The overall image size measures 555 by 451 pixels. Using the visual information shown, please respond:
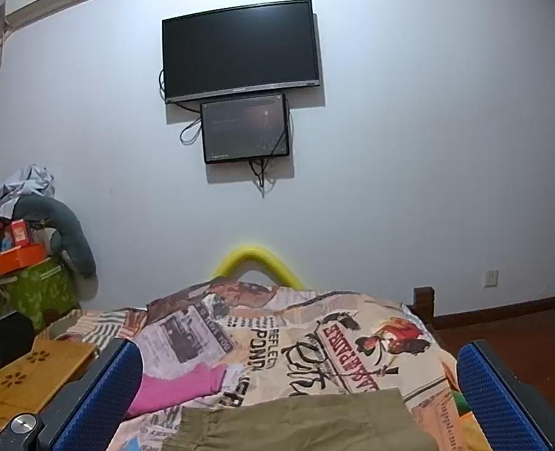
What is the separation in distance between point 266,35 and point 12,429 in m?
1.82

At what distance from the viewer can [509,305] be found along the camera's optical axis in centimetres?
186.4

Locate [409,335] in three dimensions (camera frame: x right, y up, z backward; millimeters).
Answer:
(278, -233, -738)

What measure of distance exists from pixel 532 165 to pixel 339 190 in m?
1.12

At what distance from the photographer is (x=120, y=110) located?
1781 millimetres

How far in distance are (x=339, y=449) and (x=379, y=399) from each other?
0.539 feet

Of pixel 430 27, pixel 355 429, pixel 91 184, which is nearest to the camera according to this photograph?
pixel 355 429

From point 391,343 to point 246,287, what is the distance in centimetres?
51.2

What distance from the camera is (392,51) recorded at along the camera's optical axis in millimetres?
1664

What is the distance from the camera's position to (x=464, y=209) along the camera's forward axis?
178.1cm

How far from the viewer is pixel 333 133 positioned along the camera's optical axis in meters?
1.75

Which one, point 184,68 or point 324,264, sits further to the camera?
point 324,264

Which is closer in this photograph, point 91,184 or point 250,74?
point 250,74

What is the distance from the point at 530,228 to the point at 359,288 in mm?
1059

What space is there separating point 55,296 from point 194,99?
1206mm

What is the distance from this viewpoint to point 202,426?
1.776ft

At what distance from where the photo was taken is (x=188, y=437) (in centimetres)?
49.6

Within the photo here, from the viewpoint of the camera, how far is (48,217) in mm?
1683

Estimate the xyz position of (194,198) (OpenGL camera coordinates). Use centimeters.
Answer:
(-41.1, 13.3, -183.5)

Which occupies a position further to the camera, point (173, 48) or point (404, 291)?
point (404, 291)

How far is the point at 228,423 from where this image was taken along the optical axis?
561 mm

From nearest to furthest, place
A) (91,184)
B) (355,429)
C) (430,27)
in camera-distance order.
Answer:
(355,429), (430,27), (91,184)

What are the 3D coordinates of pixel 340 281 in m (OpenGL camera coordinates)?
(0.316, -0.282, -1.870)
